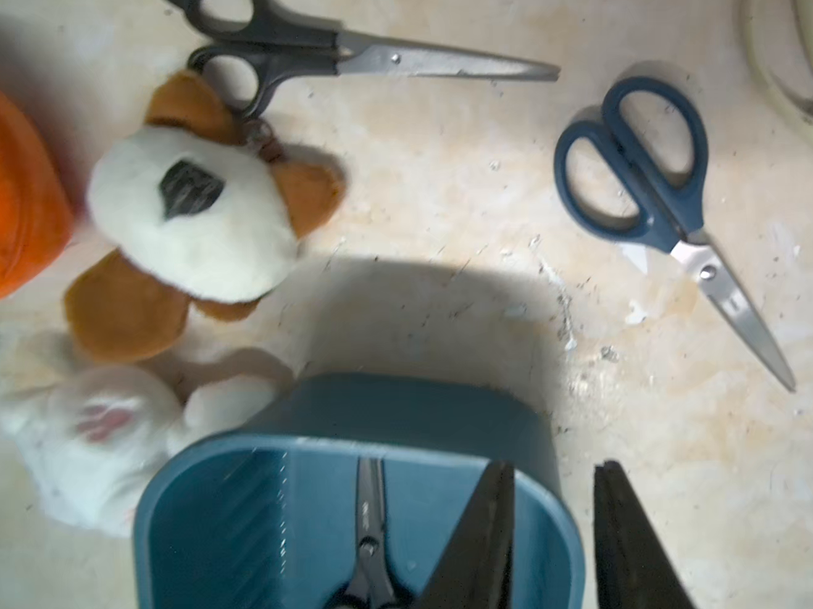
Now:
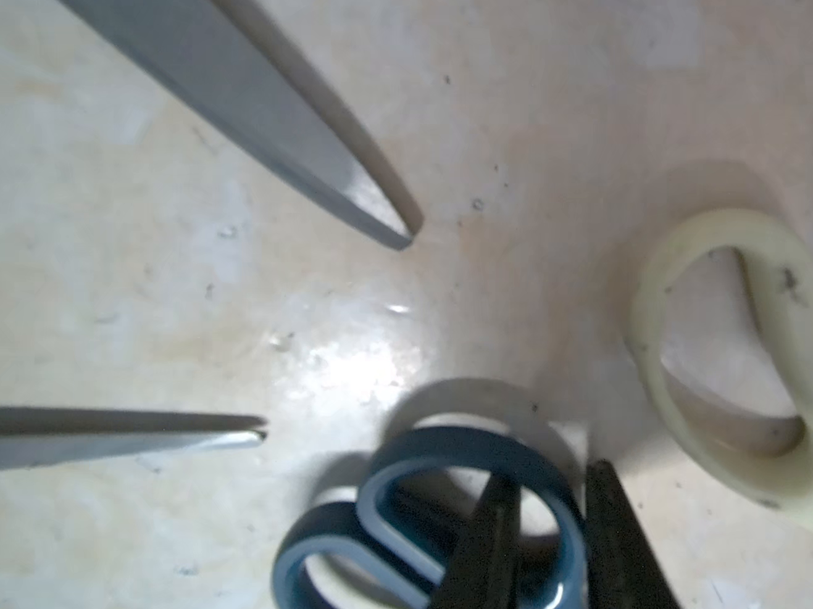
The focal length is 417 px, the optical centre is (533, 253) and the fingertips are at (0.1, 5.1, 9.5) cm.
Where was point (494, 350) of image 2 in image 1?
[673, 40]
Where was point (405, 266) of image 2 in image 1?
out of view
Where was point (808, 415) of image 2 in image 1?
out of view
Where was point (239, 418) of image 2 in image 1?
[548, 67]
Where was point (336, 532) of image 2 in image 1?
[590, 122]
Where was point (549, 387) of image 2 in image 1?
[696, 66]
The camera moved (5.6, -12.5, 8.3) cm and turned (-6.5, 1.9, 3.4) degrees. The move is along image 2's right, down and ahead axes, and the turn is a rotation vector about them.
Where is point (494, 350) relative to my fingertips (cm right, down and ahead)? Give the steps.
Same point in image 1: (673, 40)
Lens distortion: small, but non-square pixels can throw off triangulation
Estimated depth: about 8.4 cm
Right of the camera = (x - centre x) * depth / focal length = (494 - 533) * 8.4 / 417 = -0.8 cm
Down from the camera = (y - centre y) * depth / focal length = (350 - 253) * 8.4 / 417 = 2.0 cm
Offset = (right, down, depth) - fingertips = (-0.8, 2.0, 8.4) - (0.1, 5.1, 9.5) = (-0.9, -3.1, -1.1) cm
If I closed now, would that point be between the fingertips? no
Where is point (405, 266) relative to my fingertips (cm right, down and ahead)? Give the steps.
Same point in image 1: out of view, so can't triangulate
Estimated depth: about 7.7 cm
Right of the camera = (x - centre x) * depth / focal length = (405 - 533) * 7.7 / 417 = -2.4 cm
Down from the camera = (y - centre y) * depth / focal length = (266 - 253) * 7.7 / 417 = 0.2 cm
Offset = (right, down, depth) - fingertips = (-2.4, 0.2, 7.7) - (0.1, 5.1, 9.5) = (-2.5, -4.9, -1.8) cm
If I closed now, would that point be between the fingertips? no
